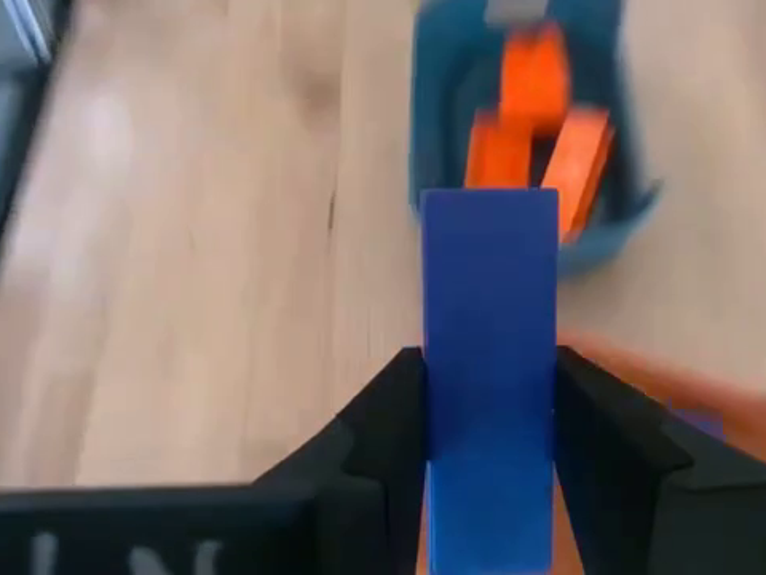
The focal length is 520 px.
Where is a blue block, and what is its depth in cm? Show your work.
Pixel: (490, 240)
Opposite edges: (428, 382), (552, 382)
Apparent span = 552 - 428 = 124 px
Actual span ≈ 2.2 cm
Depth = focal length * actual span / apparent span = 520 * 2.2 / 124 = 9.2 cm
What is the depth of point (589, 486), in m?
0.079
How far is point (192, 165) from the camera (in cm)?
35.3
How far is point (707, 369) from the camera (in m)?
0.239
